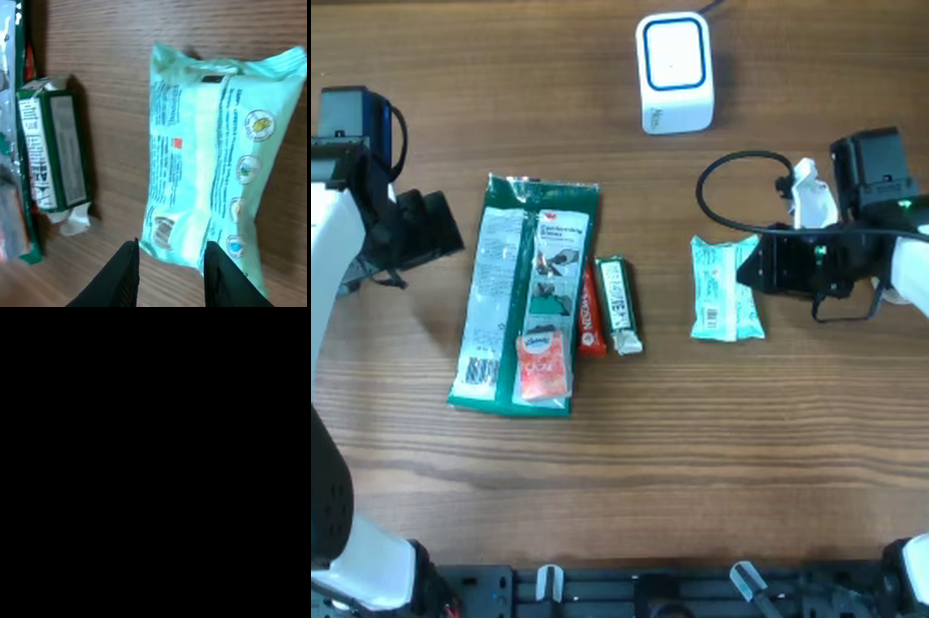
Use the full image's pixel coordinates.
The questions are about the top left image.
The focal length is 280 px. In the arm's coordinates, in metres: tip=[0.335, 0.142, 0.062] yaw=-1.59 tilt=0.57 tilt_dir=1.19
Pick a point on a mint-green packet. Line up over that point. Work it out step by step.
Mint-green packet: pixel (217, 145)
Spot straight below the gripper: (219, 207)
Gap right in the image ≈ -0.003 m
Gap up in the image ≈ 0.030 m
Image right, in the arm's axes = (cos(yaw), sin(yaw)) = (cos(-1.59), sin(-1.59)) = (-0.019, -1.000)
Image up, in the arm's axes = (-sin(yaw), cos(yaw)) = (1.000, -0.019)
Move = gap right × image right + gap up × image up = -0.003 × (-0.019, -1.000) + 0.030 × (1.000, -0.019) = (0.030, 0.002) m
New position = tip + move = (0.335, 0.142) + (0.030, 0.002) = (0.365, 0.144) m
Distance to move = √(0.030² + 0.002²) = 0.030 m
Lined up to begin with (within 0.02 m)? 0.030 ≥ 0.02, so no
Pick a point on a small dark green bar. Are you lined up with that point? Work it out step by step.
Small dark green bar: pixel (59, 153)
Spot straight below the gripper: (219, 207)
Gap right in the image ≈ -0.130 m
Gap up in the image ≈ 0.007 m
Image right, in the arm's axes = (cos(yaw), sin(yaw)) = (cos(-1.59), sin(-1.59)) = (-0.019, -1.000)
Image up, in the arm's axes = (-sin(yaw), cos(yaw)) = (1.000, -0.019)
Move = gap right × image right + gap up × image up = -0.130 × (-0.019, -1.000) + 0.007 × (1.000, -0.019) = (0.009, 0.130) m
New position = tip + move = (0.335, 0.142) + (0.009, 0.130) = (0.344, 0.272) m
Distance to move = √(0.009² + 0.130²) = 0.130 m
Lined up (within 0.02 m)? 0.130 ≥ 0.02, so no
